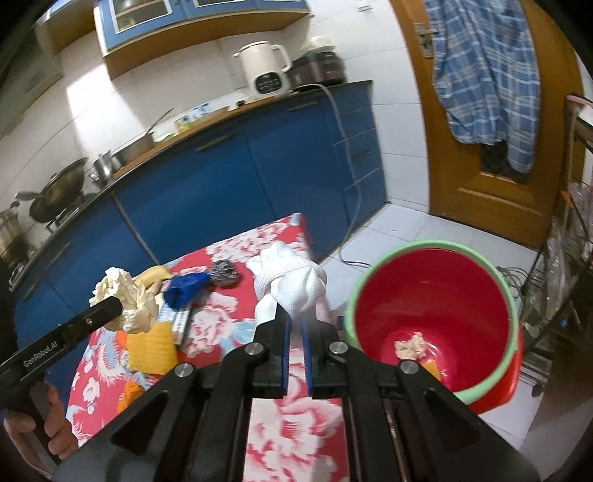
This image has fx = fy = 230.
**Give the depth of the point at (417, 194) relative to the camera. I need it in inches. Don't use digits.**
Forty-six inches.

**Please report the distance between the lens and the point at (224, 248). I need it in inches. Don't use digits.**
Eighteen inches.

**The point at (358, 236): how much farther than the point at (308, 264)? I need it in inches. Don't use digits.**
Forty-three inches.

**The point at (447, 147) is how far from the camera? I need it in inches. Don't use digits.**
Thirty-two inches.

